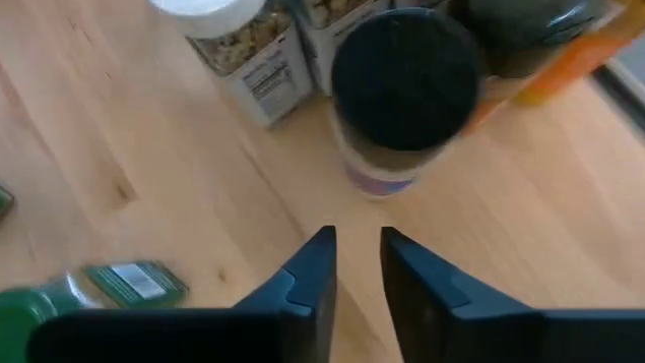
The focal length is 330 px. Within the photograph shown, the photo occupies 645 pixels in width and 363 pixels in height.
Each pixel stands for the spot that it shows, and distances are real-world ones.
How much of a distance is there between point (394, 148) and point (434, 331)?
0.160ft

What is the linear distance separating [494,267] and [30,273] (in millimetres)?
340

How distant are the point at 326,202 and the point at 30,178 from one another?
0.249 m

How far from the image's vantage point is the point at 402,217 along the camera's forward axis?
0.195 meters

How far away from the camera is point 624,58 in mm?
228

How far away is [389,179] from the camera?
0.437 ft

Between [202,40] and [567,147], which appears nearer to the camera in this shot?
[202,40]

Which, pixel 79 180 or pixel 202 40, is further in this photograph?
pixel 79 180

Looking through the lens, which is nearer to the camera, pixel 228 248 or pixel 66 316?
pixel 66 316

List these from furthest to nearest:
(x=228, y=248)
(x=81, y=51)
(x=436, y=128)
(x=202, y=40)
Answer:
(x=81, y=51)
(x=228, y=248)
(x=202, y=40)
(x=436, y=128)

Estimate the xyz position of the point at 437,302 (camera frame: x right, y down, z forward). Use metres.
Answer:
(0.022, 0.023, 0.062)

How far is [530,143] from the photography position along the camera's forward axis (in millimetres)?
197

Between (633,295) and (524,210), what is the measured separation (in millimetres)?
72

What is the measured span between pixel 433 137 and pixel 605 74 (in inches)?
8.69

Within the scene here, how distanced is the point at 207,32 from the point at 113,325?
10.9cm

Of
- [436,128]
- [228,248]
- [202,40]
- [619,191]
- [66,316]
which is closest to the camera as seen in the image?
[66,316]

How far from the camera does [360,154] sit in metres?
0.115

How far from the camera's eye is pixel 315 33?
0.143 meters

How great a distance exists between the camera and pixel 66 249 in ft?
0.861

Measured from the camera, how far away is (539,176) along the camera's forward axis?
19.3cm

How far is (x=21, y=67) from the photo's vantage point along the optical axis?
295mm

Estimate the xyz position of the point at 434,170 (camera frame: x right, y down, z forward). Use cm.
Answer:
(6.8, -0.7, 19.9)

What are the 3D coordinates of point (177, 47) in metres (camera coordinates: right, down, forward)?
(-0.126, -0.117, 0.286)
